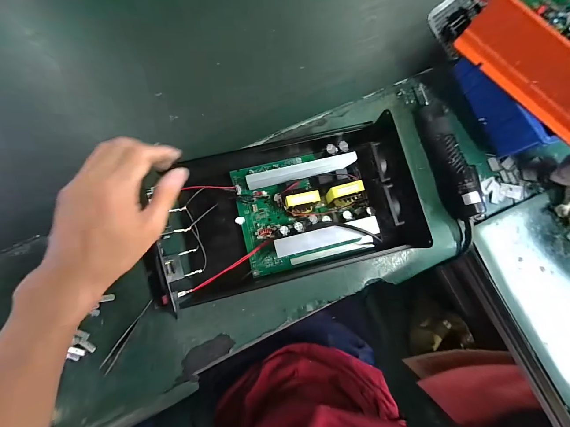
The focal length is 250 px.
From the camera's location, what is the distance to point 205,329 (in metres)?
0.361

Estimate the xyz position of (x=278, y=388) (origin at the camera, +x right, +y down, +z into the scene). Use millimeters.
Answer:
(-12, 298, 420)

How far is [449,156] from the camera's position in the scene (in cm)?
39.0

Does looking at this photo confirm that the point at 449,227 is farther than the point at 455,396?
No

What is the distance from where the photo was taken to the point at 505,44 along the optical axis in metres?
0.323

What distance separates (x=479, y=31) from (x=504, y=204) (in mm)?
268

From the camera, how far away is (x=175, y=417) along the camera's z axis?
98.9 cm

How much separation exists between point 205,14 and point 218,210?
1.318 feet

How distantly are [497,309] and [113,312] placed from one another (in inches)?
23.57

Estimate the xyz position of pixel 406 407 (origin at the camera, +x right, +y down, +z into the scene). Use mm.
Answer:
(503, 805, 1026)

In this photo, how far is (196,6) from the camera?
1.574 ft

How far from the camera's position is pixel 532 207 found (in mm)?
408

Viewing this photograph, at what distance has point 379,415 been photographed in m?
0.394

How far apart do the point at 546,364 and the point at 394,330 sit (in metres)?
0.793

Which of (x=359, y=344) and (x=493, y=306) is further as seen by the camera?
(x=359, y=344)

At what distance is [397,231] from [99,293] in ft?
1.097

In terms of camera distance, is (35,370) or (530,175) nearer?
(35,370)

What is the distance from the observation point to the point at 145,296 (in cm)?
36.4

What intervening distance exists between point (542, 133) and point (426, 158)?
142mm

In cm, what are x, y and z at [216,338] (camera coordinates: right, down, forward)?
(-10.1, 18.2, 36.1)

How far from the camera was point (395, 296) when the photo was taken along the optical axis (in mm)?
1079

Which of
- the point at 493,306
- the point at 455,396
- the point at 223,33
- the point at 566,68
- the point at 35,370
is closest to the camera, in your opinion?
the point at 35,370

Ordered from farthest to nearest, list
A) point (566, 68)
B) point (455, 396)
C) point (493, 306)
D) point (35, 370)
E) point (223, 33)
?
point (455, 396) → point (223, 33) → point (493, 306) → point (566, 68) → point (35, 370)
